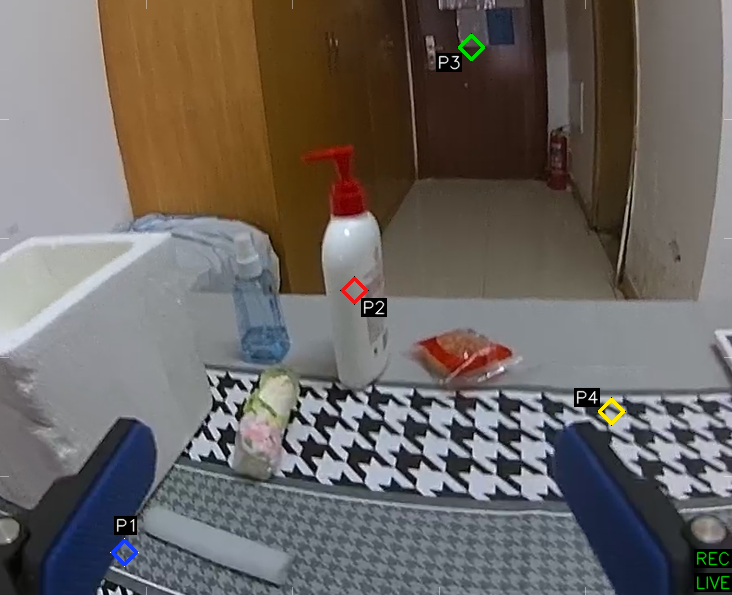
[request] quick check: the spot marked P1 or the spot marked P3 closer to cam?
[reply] spot marked P1
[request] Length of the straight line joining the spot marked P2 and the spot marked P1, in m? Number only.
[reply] 0.26
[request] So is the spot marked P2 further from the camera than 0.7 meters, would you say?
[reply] No
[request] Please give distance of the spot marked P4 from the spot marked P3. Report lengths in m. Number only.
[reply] 3.62
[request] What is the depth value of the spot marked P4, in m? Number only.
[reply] 0.36
